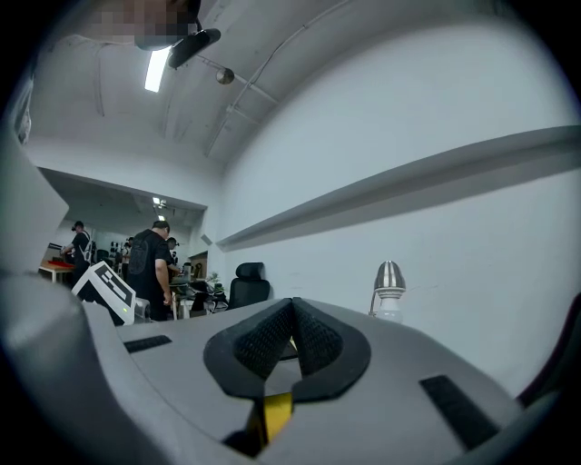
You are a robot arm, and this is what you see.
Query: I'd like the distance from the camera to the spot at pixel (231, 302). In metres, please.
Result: 1.229
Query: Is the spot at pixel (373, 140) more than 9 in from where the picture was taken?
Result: yes
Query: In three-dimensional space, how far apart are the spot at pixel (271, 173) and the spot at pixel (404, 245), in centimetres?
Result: 109.3
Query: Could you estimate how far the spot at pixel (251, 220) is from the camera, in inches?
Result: 49.7
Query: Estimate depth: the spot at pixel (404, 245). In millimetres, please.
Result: 529
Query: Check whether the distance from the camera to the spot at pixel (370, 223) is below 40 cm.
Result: no
